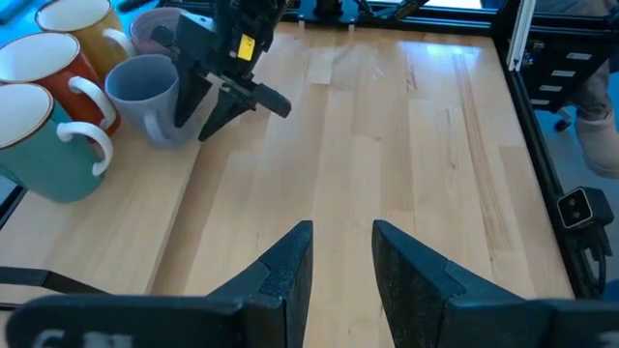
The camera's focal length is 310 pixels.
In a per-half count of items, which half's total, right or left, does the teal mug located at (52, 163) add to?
left

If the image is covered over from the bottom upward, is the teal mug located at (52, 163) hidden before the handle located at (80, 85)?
yes

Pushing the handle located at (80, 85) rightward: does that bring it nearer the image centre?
yes

